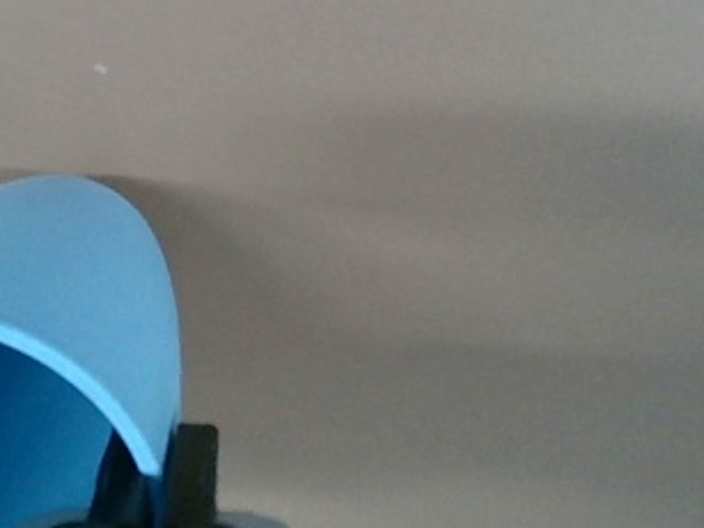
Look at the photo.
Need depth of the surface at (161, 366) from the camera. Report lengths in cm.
15.6 centimetres.

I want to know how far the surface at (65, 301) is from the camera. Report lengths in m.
0.136 metres.

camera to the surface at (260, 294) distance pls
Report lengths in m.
0.254 metres.

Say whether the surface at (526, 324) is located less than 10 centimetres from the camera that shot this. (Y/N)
N.

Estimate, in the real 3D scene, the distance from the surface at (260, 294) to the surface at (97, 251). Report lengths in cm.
9.0 centimetres.

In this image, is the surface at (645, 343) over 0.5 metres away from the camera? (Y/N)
N.

